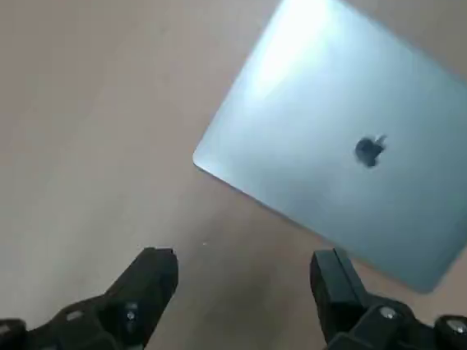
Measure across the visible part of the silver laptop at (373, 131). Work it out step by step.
Physical size ≈ 21.4 cm
Opposite edges: (315, 232), (420, 51)
Size in pixels = sqrt((420 - 315)^2 + (232 - 51)^2) = 209 px
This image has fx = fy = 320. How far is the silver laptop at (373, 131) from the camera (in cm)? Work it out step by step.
Distance = focal length * physical size / size in pixels = 320 * 21.4 / 209 = 32.8 cm
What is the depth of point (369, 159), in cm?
33.1
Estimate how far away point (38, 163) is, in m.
0.34
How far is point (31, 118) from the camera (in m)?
0.33
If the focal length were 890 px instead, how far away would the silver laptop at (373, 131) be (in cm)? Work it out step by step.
Distance = focal length * physical size / size in pixels = 890 * 21.4 / 209 = 91.1 cm
